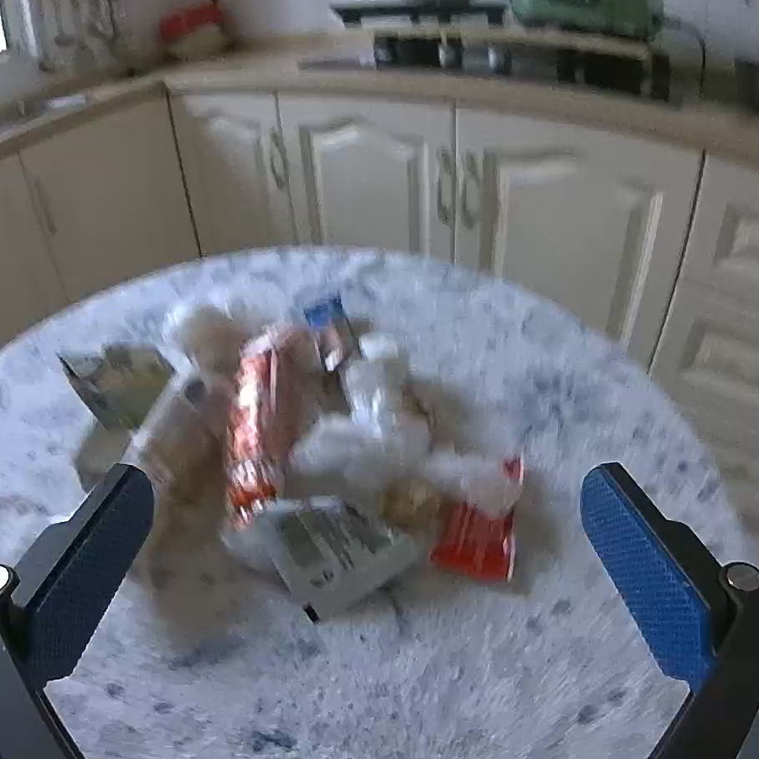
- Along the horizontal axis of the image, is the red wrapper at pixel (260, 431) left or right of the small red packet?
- left
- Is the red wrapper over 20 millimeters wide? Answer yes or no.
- yes
